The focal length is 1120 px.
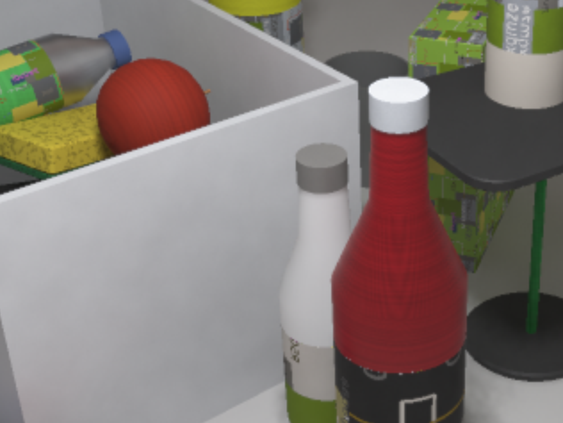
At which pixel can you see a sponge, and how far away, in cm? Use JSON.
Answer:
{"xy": [52, 143], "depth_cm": 84.3}

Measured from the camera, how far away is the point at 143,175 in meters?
0.69

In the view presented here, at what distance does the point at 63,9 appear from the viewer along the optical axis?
103.5 cm

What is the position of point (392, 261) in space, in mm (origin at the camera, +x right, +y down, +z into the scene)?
(58, 26, 582)

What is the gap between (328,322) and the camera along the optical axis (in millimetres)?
676

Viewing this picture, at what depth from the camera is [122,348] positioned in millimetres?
739

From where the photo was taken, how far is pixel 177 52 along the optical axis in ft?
3.14

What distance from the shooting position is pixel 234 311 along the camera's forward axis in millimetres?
782

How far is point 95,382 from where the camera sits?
29.05 inches

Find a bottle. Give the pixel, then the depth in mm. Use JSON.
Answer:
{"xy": [9, 86], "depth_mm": 868}

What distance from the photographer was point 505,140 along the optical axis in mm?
706
